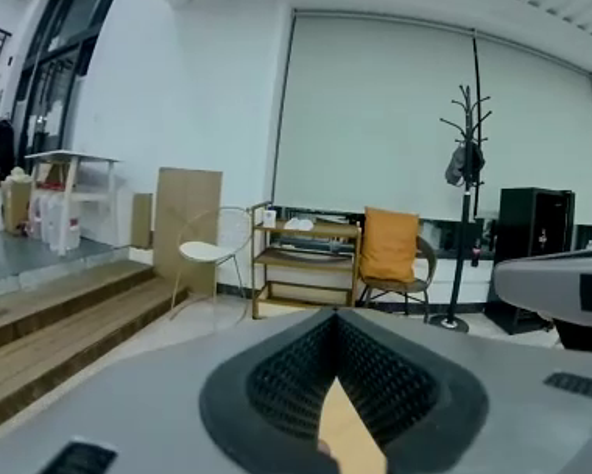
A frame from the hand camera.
In camera coordinates, the point at [126, 136] has a depth of 1.93 metres.
As the crow flies, the point at [239, 228] to the point at [259, 53] is 1.45 metres.
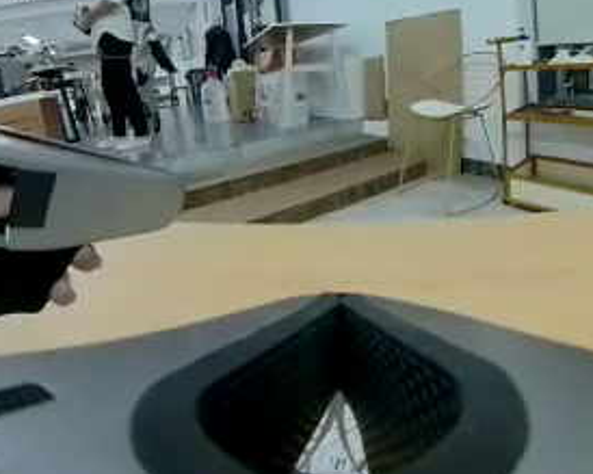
In camera coordinates, the point at [239, 252] has a depth of 0.48 metres.
As the crow flies, the point at [226, 256] to the point at [412, 85] is 1.91 metres.
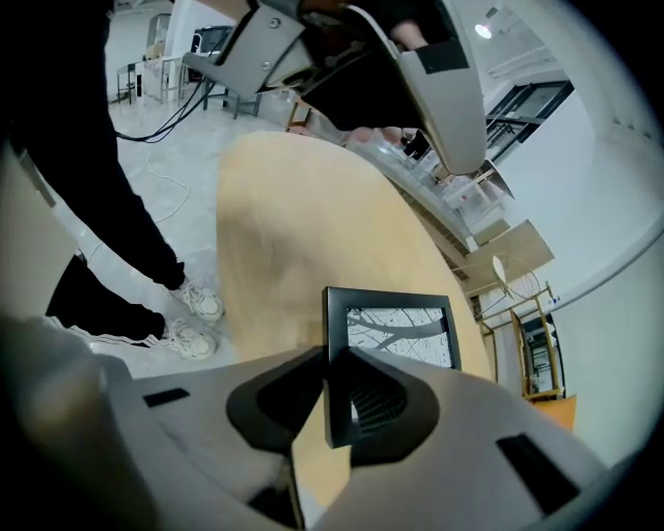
In camera coordinates, the point at [445, 182] has a depth of 2.10 metres.
As the crow flies, the point at [441, 244] to the point at [412, 247] is 1.43 metres.
